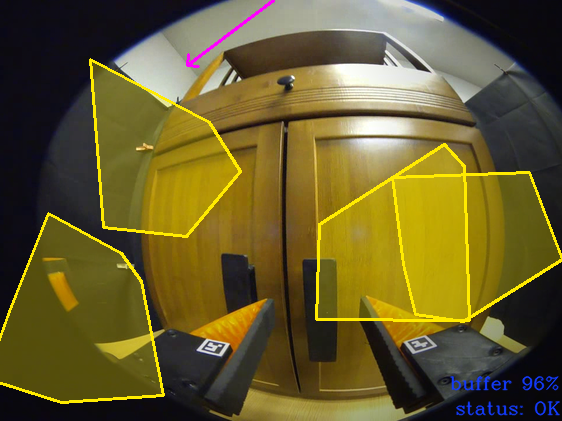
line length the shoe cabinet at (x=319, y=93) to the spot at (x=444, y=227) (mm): 225
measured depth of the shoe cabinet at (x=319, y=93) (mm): 187
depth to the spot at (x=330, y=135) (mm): 176
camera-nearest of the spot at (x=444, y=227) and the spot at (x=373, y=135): spot at (x=444, y=227)
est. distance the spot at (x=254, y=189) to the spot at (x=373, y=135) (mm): 140
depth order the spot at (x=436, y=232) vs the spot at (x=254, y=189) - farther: spot at (x=254, y=189)
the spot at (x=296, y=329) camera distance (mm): 163
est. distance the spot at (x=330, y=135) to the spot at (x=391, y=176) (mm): 78
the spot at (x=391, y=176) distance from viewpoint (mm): 153
